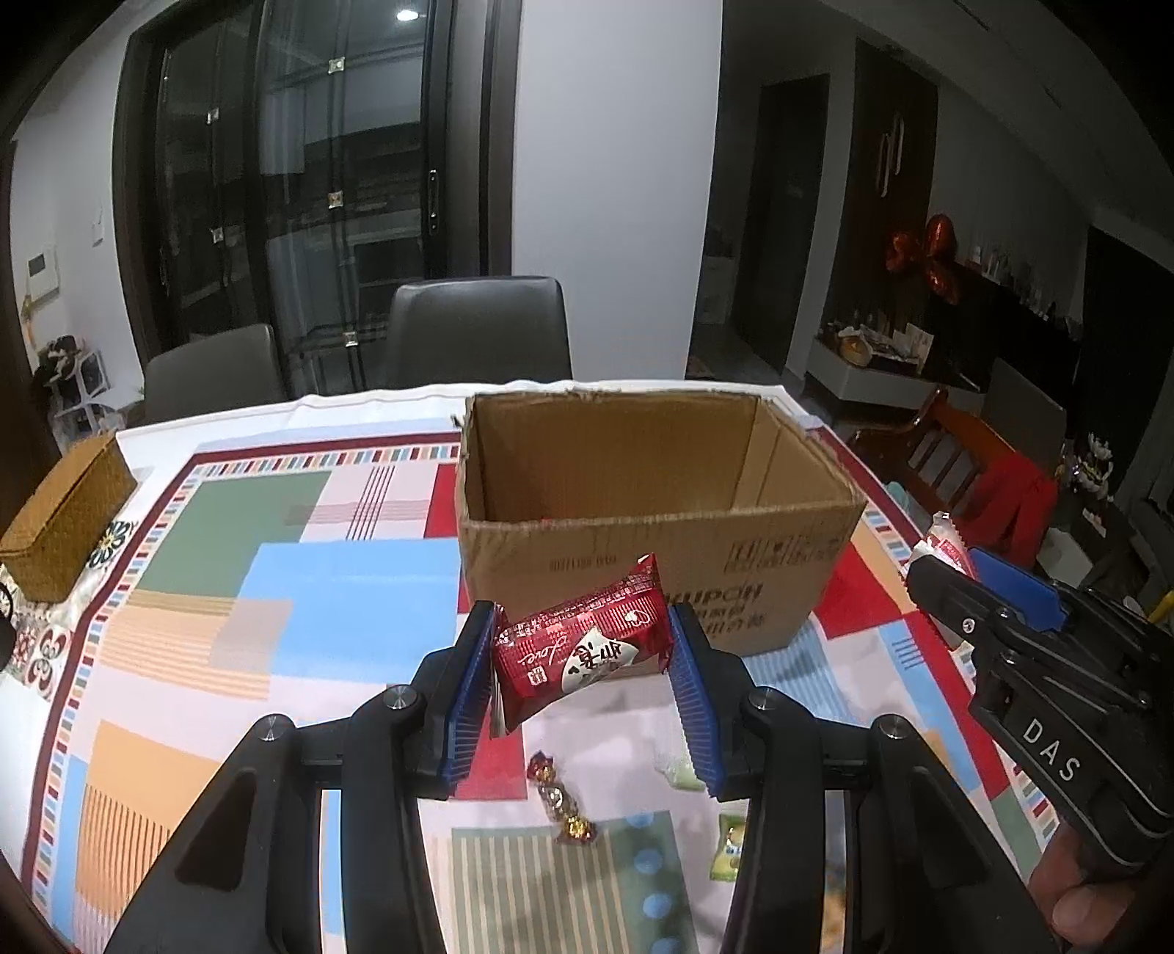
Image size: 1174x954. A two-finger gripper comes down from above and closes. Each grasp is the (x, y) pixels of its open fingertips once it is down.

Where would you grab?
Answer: [[529, 814], [585, 786]]

